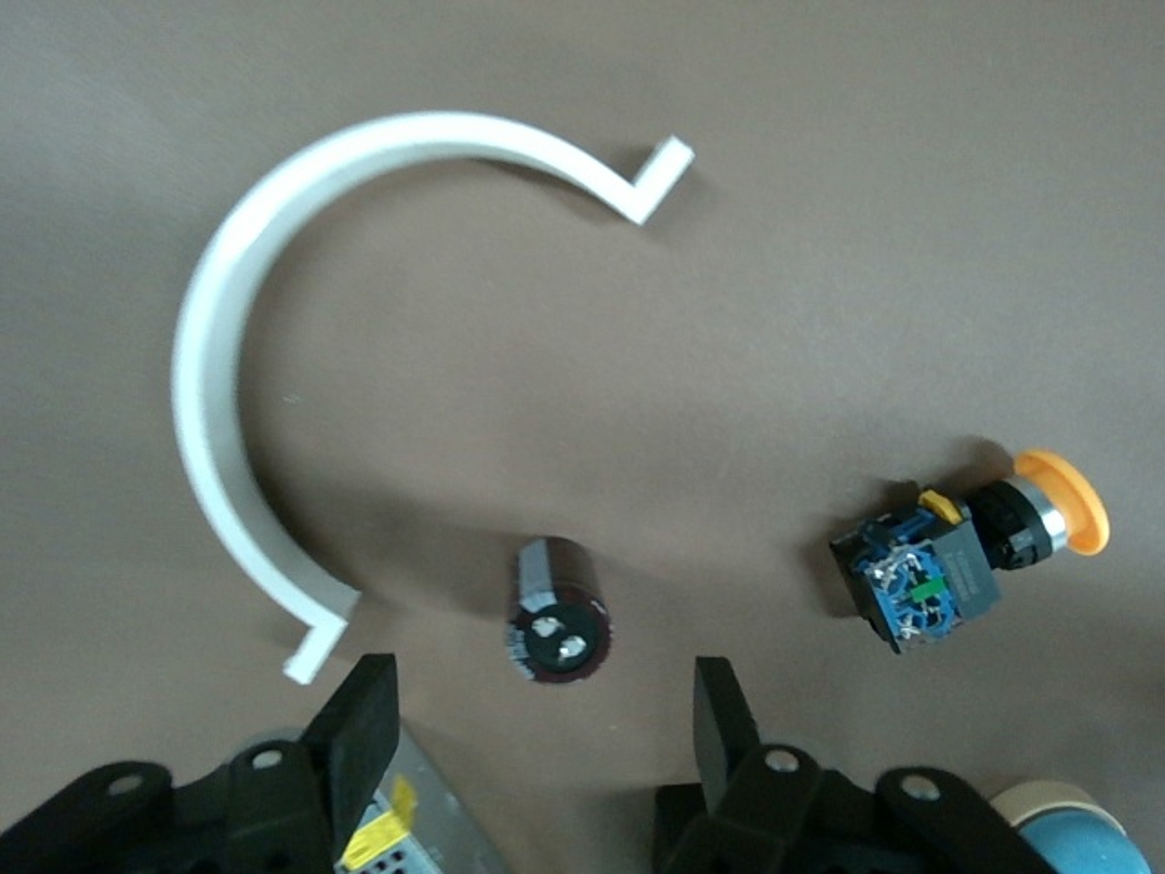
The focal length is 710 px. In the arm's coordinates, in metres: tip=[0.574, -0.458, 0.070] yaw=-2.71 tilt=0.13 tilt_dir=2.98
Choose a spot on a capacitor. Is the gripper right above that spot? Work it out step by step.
Capacitor: at (559, 619)
Going straight down, the gripper lands at: (538, 652)
Offset right in the picture ≈ 0.006 m
Offset up in the picture ≈ 0.009 m
Picture right, in the arm's axes = (cos(yaw), sin(yaw)) = (cos(-2.71), sin(-2.71)) = (-0.908, -0.418)
Picture up, in the arm's axes = (-sin(yaw), cos(yaw)) = (0.418, -0.908)
Move = offset right · picture right + offset up · picture up = 0.006 · (-0.908, -0.418) + 0.009 · (0.418, -0.908) = (-0.002, -0.011) m
New position = tip + move = (0.574, -0.458) + (-0.002, -0.011) = (0.572, -0.469) m
Distance to move = √((-0.002)² + (-0.011)²) = 0.011 m
Lined up (within 0.02 m)? 0.011 < 0.02, so yes
